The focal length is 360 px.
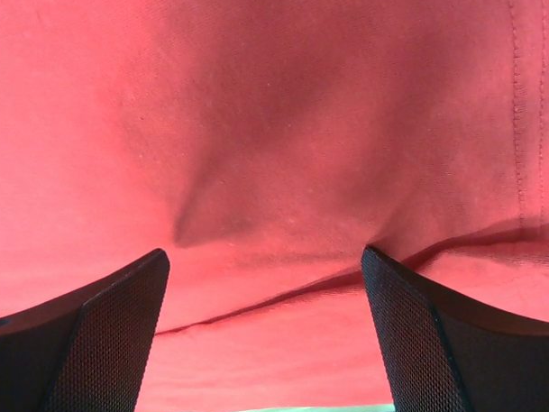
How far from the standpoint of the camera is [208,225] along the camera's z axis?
0.149 meters

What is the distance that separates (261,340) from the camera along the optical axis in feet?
0.706

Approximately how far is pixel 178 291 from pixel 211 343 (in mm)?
60

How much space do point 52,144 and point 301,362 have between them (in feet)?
0.617

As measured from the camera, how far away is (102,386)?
95 millimetres

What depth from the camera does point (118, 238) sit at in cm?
16.7

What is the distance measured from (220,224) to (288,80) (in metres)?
0.068

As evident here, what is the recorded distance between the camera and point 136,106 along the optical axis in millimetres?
116

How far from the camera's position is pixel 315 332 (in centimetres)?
19.8

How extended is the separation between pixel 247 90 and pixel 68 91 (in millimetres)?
61

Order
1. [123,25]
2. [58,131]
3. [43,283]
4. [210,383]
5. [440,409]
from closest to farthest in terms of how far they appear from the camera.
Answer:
[440,409] → [123,25] → [58,131] → [43,283] → [210,383]

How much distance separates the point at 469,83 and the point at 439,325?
6.4 cm

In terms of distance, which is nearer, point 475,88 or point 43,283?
point 475,88

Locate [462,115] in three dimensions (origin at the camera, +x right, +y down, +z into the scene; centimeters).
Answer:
(5.4, -2.6, 10.1)

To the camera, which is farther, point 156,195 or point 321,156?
point 156,195

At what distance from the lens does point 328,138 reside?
0.112 metres

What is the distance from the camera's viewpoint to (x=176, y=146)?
0.410 ft

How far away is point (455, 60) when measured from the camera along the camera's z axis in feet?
0.300

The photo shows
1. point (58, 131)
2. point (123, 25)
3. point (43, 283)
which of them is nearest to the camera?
point (123, 25)

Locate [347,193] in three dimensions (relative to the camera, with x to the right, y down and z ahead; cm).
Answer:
(2.6, -0.4, 12.4)

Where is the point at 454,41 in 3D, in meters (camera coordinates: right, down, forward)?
(0.046, -0.041, 0.088)

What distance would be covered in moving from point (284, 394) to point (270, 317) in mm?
119

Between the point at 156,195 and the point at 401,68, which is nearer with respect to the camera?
the point at 401,68
